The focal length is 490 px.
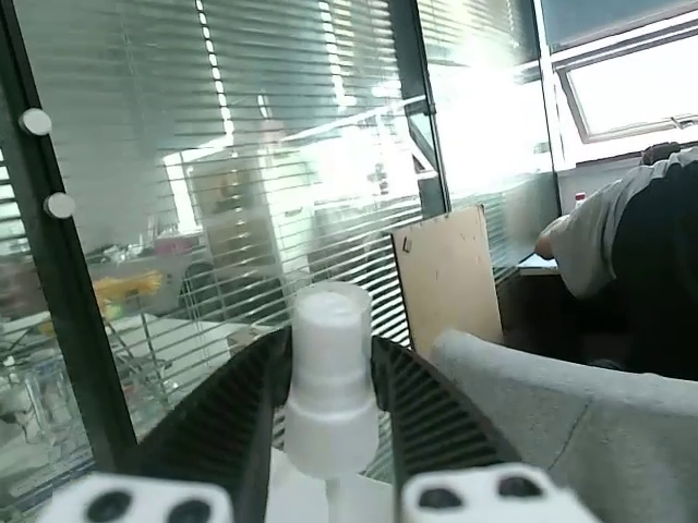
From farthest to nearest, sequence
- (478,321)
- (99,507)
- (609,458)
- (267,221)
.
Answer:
(478,321) > (267,221) > (609,458) > (99,507)

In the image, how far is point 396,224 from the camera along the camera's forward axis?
3.645ft

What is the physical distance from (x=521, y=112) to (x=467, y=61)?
347 millimetres

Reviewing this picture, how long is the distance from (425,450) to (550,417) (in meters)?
0.41

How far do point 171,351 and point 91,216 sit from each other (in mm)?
219

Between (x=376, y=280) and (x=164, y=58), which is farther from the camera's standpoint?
(x=376, y=280)

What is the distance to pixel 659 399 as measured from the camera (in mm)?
378

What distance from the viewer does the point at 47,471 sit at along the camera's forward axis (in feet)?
1.99

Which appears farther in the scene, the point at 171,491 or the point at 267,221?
the point at 267,221

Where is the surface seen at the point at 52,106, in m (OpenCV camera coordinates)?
(-0.341, -0.175, 0.584)

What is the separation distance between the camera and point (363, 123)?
1026 mm

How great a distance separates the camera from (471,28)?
4.399 feet

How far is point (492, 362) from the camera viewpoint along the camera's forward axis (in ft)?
1.56

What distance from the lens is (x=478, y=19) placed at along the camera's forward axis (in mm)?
1366

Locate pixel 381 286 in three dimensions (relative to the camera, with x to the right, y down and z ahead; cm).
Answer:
(8.2, 6.7, 106.6)

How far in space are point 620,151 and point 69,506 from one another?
2.04 meters

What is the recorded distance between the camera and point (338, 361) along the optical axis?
123 millimetres

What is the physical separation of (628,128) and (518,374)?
1650 mm

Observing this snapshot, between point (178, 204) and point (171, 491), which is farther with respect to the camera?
point (178, 204)

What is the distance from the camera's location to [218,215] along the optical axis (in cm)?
76.4

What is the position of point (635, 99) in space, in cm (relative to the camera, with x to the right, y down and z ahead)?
(100.5, -53.5, 171.1)

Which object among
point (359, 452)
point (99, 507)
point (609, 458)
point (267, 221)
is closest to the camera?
point (99, 507)

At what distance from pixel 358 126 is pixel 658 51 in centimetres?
125.3
